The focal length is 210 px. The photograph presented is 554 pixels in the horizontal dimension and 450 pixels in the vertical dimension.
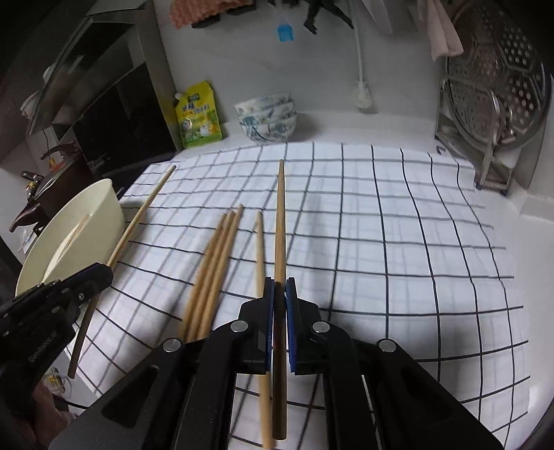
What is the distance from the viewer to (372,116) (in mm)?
391

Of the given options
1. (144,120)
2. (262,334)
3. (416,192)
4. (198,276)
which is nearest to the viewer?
(262,334)

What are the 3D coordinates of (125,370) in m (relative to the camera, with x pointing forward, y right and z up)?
(0.131, -0.145, -0.127)

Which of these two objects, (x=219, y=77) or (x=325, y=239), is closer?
(x=325, y=239)

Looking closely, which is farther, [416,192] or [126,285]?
[416,192]

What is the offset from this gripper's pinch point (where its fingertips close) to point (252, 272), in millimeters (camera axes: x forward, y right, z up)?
(68, -25, 2)

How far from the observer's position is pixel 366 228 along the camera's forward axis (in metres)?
0.210

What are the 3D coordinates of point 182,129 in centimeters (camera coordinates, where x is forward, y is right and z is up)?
(49.6, -26.7, 29.8)

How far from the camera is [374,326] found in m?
0.140

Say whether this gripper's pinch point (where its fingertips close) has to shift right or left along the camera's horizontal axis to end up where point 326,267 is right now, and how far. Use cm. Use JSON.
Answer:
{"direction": "right", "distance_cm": 4.2}

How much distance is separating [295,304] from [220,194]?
24.9 centimetres

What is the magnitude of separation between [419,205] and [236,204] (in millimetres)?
237

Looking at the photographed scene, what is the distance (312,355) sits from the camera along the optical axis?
0.216 ft

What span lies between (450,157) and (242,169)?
1.334 feet

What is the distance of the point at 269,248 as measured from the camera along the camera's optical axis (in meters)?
0.215

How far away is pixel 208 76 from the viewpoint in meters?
0.407

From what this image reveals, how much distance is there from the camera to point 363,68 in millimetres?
320

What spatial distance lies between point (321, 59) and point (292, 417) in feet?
1.818

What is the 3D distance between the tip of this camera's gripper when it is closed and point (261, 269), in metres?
0.069

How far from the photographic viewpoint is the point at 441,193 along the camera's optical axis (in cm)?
22.5

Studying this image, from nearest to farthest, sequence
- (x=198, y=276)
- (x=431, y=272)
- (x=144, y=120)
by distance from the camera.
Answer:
1. (x=431, y=272)
2. (x=198, y=276)
3. (x=144, y=120)

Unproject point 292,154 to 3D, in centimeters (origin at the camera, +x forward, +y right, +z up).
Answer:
(33.0, 2.3, 13.3)

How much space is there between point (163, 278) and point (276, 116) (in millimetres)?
318

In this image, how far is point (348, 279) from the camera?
0.174 m

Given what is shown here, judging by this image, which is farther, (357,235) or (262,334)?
(357,235)

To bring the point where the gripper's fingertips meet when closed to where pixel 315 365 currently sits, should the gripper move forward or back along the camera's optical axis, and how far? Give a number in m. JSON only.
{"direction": "back", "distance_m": 0.066}

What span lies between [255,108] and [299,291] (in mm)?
318
